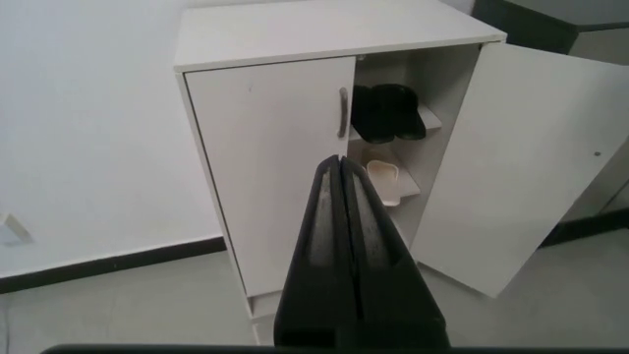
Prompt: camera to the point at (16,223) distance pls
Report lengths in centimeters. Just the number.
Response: 74.6

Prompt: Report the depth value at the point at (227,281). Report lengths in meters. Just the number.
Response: 0.923

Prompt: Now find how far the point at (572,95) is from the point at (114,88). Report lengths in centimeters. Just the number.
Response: 75.5

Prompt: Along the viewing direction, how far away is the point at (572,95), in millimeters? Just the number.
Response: 450

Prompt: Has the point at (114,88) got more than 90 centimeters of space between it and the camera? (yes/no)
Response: No.

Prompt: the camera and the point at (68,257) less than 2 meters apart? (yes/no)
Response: Yes.

